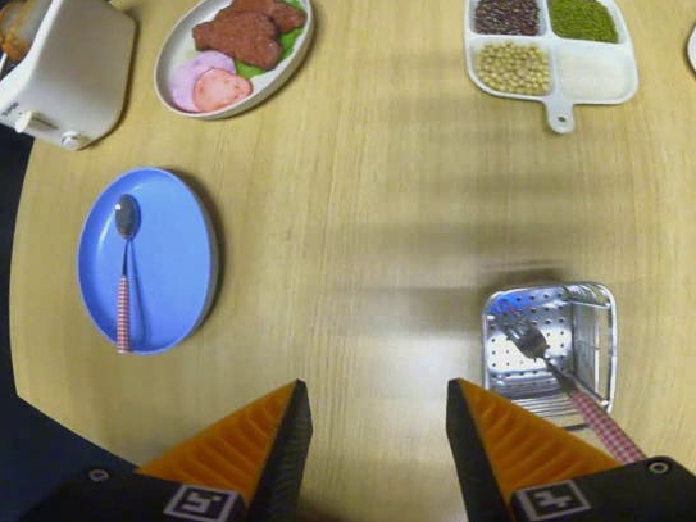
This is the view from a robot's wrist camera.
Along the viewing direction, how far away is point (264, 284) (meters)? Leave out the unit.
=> 0.378
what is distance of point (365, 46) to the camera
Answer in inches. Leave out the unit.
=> 14.2
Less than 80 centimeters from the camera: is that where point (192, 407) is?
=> yes
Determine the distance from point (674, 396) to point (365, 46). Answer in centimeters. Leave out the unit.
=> 47.1
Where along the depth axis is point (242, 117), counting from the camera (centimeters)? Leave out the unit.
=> 39.7
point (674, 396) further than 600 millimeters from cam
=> no
